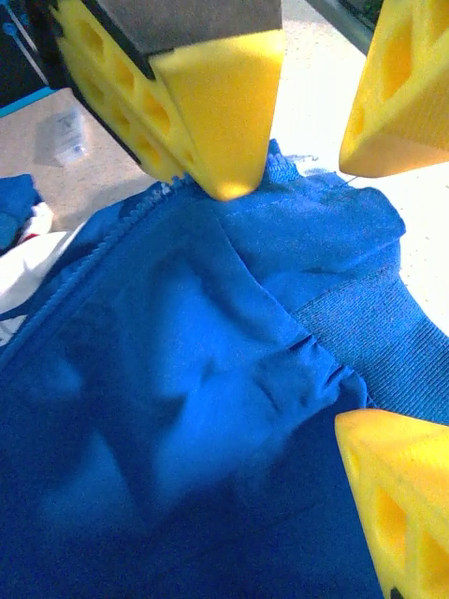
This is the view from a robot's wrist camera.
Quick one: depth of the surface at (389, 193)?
28.6cm
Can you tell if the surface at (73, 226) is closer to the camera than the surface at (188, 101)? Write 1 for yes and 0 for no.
0
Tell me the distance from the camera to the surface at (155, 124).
9.4cm
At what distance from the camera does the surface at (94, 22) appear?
8.3cm
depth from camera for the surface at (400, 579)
6.2cm
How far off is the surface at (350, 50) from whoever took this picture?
41.3cm
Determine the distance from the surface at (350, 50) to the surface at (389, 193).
23.9cm
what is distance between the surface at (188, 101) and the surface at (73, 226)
35.8cm
